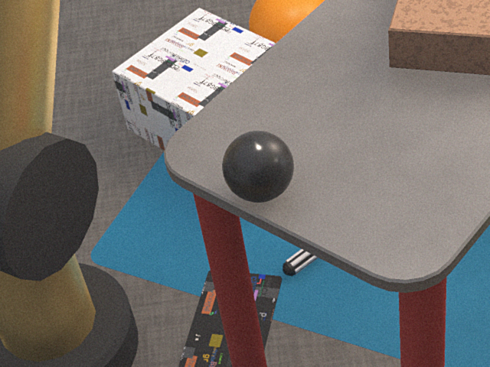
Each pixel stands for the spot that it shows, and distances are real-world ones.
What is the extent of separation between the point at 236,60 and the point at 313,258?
6.90 inches

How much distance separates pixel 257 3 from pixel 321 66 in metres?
0.37

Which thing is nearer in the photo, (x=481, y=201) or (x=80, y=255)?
(x=481, y=201)

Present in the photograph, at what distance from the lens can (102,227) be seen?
787 millimetres

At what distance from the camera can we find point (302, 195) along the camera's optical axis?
0.45 metres

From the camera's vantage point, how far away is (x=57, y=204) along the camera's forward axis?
1.897ft

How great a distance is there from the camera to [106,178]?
2.705 feet

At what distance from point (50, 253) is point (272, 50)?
174 mm

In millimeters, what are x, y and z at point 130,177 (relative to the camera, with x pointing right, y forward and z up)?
(-90, 822, 5)

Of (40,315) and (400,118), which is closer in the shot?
(400,118)

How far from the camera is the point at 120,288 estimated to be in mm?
699

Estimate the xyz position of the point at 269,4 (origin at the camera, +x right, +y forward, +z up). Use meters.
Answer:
(0.020, 0.853, 0.147)

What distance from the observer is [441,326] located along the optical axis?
453mm

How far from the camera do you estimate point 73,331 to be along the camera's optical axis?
0.66 metres

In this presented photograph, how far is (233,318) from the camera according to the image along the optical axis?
566mm
